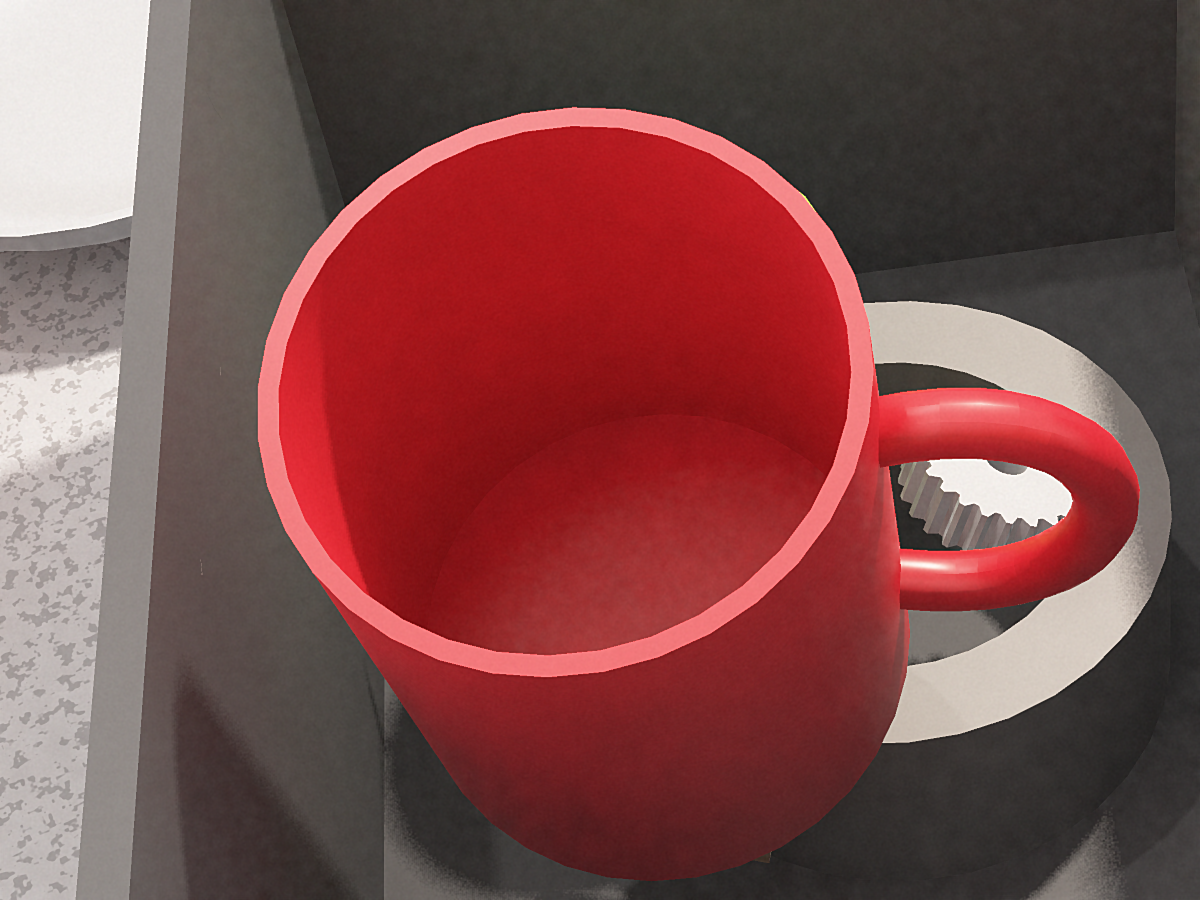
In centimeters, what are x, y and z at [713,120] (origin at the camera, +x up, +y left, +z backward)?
(7.2, -2.5, -62.2)

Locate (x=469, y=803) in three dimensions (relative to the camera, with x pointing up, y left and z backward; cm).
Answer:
(-7.2, 2.7, -58.2)

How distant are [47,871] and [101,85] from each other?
9.36 inches

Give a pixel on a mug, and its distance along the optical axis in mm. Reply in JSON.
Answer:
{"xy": [624, 473], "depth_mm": 496}

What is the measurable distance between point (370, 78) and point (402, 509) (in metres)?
0.17

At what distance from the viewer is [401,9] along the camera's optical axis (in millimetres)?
593

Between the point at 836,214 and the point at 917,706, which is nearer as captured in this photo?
the point at 917,706

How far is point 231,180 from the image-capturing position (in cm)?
51.2

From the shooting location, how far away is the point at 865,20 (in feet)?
1.98

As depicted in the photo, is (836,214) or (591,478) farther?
(836,214)

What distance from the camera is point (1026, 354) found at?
574 mm

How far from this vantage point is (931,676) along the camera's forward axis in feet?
1.73

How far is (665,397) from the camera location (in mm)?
492

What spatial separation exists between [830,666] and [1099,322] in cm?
24.4

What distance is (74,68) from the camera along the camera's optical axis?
29.42 inches

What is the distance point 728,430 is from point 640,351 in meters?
0.03

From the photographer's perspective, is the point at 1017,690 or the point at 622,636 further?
the point at 1017,690

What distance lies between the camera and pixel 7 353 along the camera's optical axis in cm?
68.9
